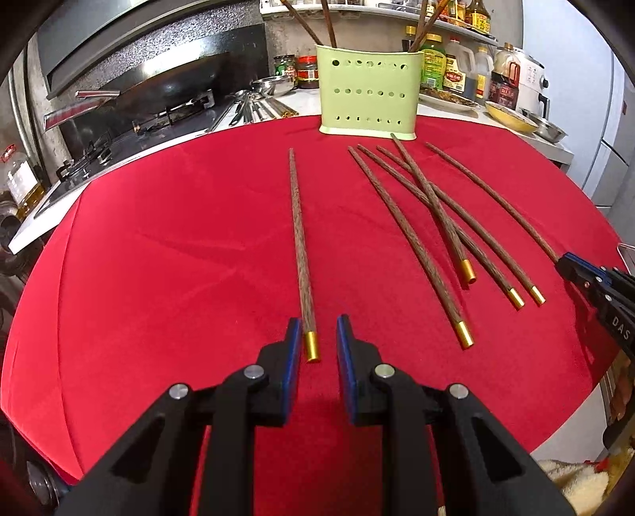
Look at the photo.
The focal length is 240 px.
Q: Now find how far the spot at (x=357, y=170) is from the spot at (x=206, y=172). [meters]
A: ~0.179 m
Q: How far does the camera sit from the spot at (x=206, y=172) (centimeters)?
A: ~26.3 cm
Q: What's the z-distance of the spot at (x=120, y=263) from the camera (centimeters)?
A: ~17.7 cm
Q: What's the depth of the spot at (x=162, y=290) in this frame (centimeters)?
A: ~15.7 cm
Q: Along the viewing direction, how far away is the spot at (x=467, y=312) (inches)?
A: ~5.2 in
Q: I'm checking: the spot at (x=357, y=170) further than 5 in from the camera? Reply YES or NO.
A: YES
